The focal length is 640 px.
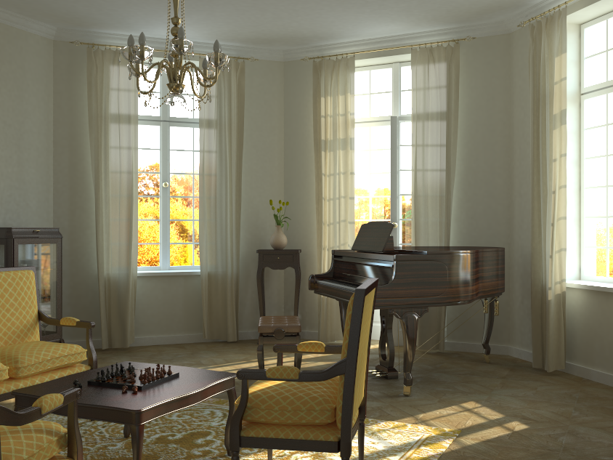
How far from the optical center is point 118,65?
7.36 m

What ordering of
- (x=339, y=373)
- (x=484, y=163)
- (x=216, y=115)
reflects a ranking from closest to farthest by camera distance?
(x=339, y=373)
(x=484, y=163)
(x=216, y=115)

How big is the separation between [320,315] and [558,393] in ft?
10.2

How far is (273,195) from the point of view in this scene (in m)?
8.14

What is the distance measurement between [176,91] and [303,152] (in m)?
4.08

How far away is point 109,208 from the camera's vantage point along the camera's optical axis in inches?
292

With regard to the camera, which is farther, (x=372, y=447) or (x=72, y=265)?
(x=72, y=265)

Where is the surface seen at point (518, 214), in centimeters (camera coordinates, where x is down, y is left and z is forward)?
(-16, -226, 676)

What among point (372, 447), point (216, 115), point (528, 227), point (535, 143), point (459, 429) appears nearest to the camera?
point (372, 447)

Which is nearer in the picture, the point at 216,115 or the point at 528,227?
the point at 528,227

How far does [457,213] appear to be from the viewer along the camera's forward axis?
717 cm

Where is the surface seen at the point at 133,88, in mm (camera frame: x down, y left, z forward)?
(-1620, 1978, 7453)

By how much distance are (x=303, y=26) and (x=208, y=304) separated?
3424mm

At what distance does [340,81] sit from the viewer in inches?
300

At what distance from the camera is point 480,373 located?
19.8 feet

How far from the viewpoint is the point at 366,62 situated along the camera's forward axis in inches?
308

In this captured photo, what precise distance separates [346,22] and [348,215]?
7.20 ft

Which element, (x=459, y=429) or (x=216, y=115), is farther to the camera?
(x=216, y=115)

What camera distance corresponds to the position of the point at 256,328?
8072 millimetres

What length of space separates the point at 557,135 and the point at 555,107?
0.86 ft

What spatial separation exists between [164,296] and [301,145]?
8.14 ft

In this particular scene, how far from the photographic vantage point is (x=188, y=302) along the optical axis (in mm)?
7817

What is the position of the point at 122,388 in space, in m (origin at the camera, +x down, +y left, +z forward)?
(0.85, 0.98, 3.48)
